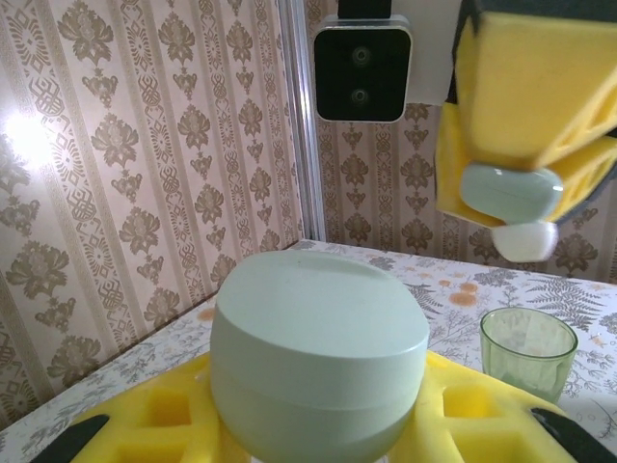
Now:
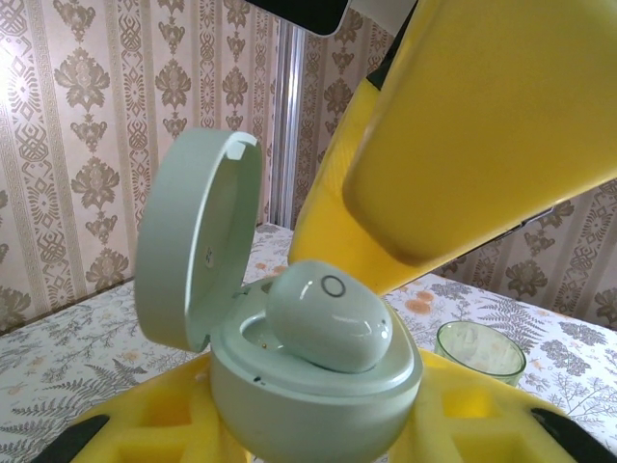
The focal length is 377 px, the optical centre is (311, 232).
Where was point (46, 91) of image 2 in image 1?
[87, 157]
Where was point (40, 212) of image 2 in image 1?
[96, 265]
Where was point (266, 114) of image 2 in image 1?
[284, 136]
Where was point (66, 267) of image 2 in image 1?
[125, 311]
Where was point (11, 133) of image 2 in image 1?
[63, 200]
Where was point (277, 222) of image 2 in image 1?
[312, 237]
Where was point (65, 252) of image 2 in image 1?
[122, 297]
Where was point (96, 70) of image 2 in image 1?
[126, 130]
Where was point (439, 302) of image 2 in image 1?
[484, 291]
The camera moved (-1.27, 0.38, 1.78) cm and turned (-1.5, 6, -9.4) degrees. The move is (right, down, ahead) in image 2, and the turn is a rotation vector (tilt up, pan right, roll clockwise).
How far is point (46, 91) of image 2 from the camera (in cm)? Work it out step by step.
In image 1: (87, 157)
Lens distortion: small
With the camera's turn undone = (87, 157) rotated by (1.5, -6, 9.4) degrees = (46, 99)
Disparity in y = 99 - 91 = 8 px, too small to triangulate
Depth ≈ 44.0 cm
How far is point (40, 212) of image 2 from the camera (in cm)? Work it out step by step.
In image 1: (96, 265)
Lens distortion: small
With the camera's turn undone = (96, 265) rotated by (1.5, -6, 9.4) degrees = (39, 216)
Disparity in y = 216 - 212 = 4 px, too small to triangulate
Depth ≈ 46.7 cm
